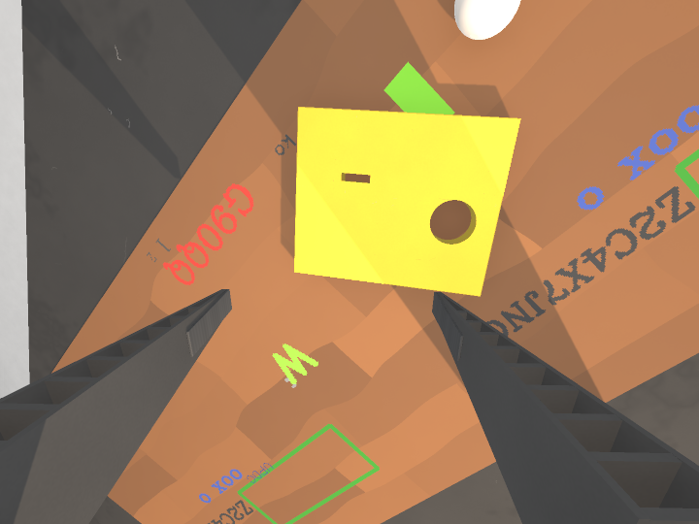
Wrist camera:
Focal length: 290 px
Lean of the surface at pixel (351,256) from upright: 90 deg
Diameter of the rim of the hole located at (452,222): 0.023 m
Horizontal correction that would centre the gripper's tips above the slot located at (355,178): 0.060 m
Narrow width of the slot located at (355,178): 0.004 m
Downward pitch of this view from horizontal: 71 deg
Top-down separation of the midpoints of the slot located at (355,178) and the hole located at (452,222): 0.055 m
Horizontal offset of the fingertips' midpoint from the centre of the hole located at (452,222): 0.070 m
